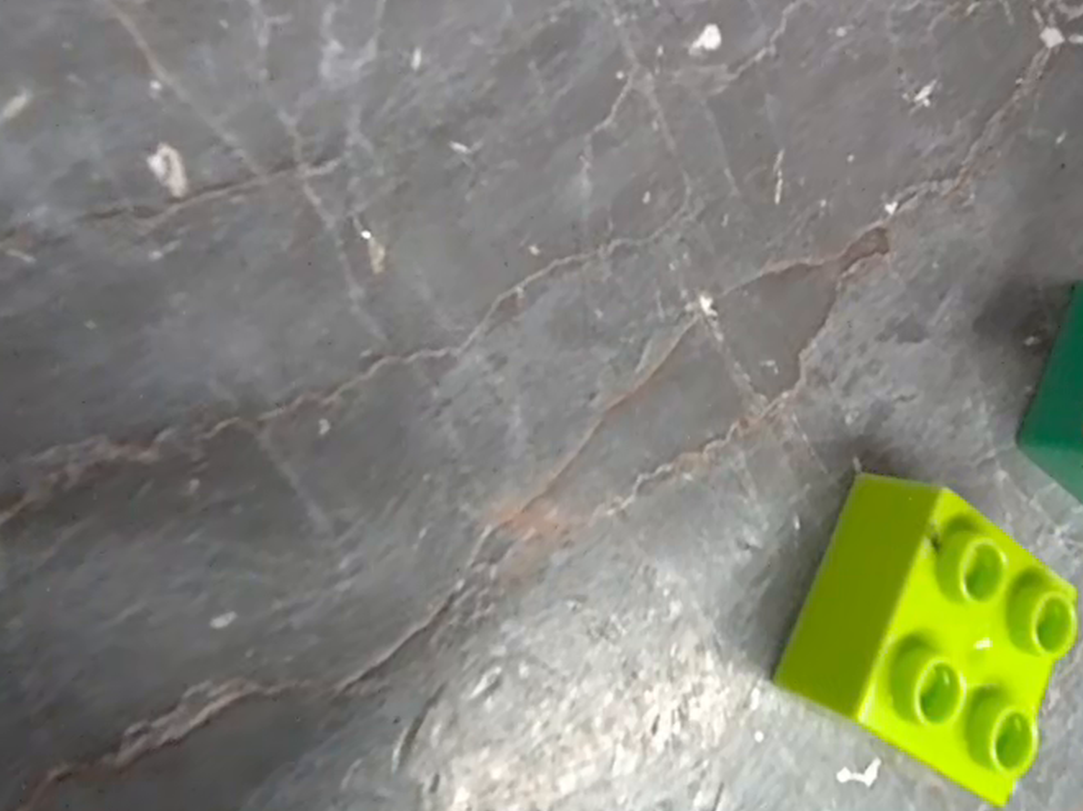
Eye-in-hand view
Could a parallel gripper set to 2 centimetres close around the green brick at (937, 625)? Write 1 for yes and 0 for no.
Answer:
0
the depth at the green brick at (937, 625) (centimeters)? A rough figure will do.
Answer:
15
